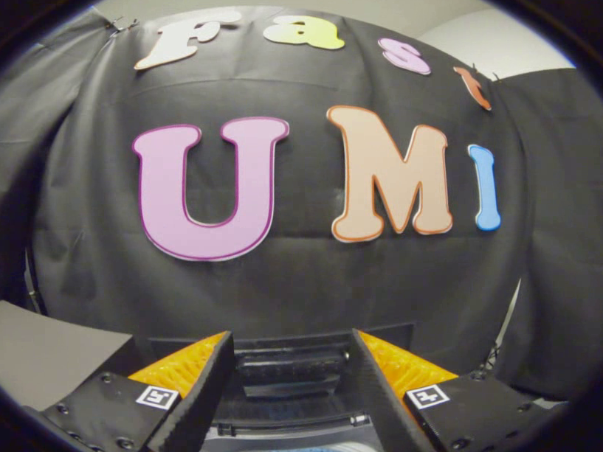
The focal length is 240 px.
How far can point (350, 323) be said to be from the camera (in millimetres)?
448

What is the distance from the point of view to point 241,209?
0.413 metres

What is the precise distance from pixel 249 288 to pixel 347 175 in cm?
30.1

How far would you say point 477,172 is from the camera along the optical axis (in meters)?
0.526

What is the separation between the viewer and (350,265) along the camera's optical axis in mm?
447

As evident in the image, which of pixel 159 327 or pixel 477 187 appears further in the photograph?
pixel 477 187

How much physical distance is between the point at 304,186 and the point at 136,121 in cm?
39.3

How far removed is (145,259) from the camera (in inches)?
14.96

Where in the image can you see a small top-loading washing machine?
[293, 428]

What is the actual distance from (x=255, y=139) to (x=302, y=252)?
25.4cm

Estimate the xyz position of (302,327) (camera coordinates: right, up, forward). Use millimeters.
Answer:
(2, -226, 430)

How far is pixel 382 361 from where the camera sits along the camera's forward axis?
94 millimetres

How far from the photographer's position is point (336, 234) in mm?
440

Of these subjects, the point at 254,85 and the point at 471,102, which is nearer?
the point at 254,85

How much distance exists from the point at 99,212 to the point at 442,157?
2.528 feet

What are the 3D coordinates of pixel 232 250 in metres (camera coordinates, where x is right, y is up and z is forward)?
(-0.120, -0.048, 0.409)

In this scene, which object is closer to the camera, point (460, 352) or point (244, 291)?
point (244, 291)

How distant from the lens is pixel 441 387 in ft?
0.184

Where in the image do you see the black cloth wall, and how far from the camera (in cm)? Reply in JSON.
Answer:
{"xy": [293, 285], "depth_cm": 42.8}
